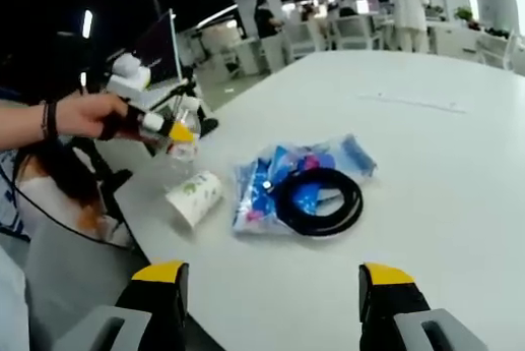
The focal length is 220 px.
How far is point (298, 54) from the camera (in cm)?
283.0
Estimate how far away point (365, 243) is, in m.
0.214
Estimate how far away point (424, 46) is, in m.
1.832
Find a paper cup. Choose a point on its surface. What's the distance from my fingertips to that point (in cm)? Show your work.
Where the fingertips would meet: at (285, 251), depth ≈ 12.8 cm
Paper cup: at (193, 198), depth ≈ 29.4 cm
Ahead = object depth − fingertip depth = 29.4 − 12.8 = 16.6 cm
Right of the fingertips ≈ -11.8 cm
Down from the fingertips ≈ -0.5 cm
Total distance = √(ahead² + right² + down²) = √(16.6² + (-11.8)² + (-0.5)²) = 20.4 cm
